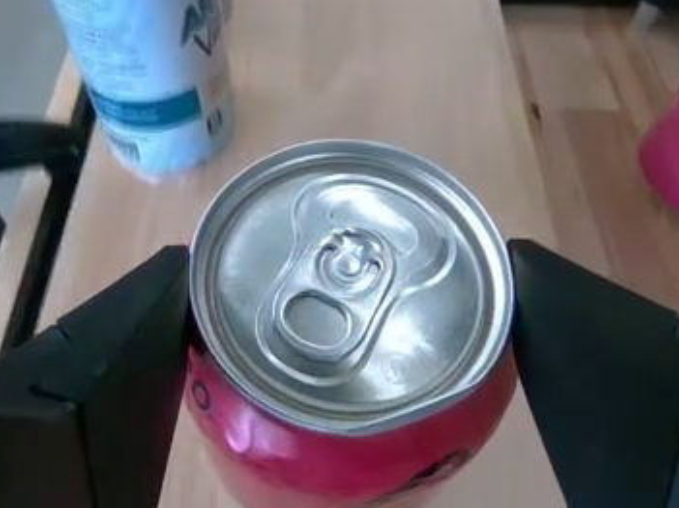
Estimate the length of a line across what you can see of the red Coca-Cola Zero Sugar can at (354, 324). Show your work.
Actual size ≈ 4.8 cm
Opposite edges: (196, 324), (509, 324)
Apparent size = 509 − 196 = 313 px
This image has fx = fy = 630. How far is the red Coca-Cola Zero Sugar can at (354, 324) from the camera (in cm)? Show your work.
Depth = focal length × actual size / apparent size = 630 × 4.8 / 313 = 9.7 cm
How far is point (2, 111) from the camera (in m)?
1.488
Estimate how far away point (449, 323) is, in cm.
9.8
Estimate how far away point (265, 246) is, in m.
0.107
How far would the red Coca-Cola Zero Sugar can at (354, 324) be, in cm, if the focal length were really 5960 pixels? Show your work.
Depth = focal length × actual size / apparent size = 5960 × 4.8 / 313 = 91.4 cm
